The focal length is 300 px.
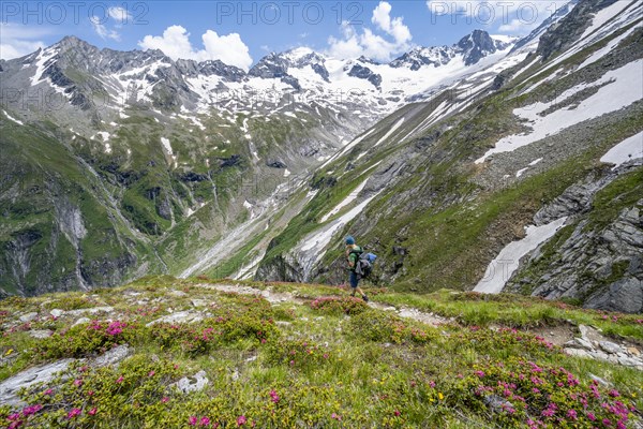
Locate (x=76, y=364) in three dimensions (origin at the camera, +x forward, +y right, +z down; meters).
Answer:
(7.34, -6.05, 3.69)

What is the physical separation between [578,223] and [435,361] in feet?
90.2

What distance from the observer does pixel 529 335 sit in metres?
9.40

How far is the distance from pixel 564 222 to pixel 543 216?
3072 millimetres

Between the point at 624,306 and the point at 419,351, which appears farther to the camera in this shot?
the point at 624,306

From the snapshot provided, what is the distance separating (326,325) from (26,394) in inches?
328

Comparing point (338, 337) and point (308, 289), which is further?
point (308, 289)

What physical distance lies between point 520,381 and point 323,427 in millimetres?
4328

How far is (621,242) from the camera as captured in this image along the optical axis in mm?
20734

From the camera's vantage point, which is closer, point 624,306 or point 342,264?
point 624,306

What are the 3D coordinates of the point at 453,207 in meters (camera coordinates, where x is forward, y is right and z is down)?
(45.81, 20.41, -1.07)

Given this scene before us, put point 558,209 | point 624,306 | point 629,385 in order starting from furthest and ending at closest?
point 558,209, point 624,306, point 629,385

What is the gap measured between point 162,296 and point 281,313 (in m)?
9.84

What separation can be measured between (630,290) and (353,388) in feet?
65.6

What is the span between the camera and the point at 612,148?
1366 inches

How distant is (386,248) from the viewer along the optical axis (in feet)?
166

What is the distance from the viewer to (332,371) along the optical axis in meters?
7.61

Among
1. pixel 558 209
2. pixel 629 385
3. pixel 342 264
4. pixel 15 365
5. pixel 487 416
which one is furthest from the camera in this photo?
pixel 342 264

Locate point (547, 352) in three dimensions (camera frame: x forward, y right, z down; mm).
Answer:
(8477, 6435, 3928)

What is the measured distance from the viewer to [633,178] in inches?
1046

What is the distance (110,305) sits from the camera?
15992 mm

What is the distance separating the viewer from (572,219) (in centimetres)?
2892

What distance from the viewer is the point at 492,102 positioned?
257 feet
